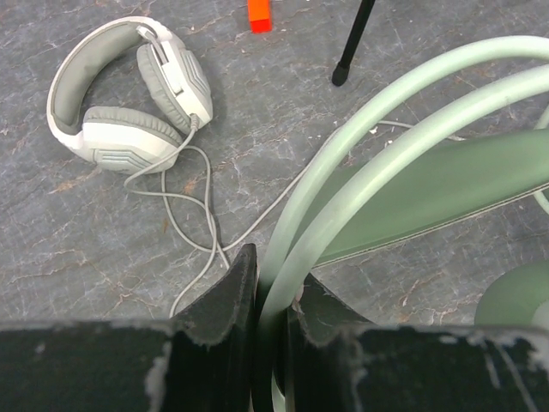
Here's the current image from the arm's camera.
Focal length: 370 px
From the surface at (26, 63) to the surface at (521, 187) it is 0.617m.
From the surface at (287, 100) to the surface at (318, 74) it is 0.052m.
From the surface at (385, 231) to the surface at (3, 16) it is 0.668m.
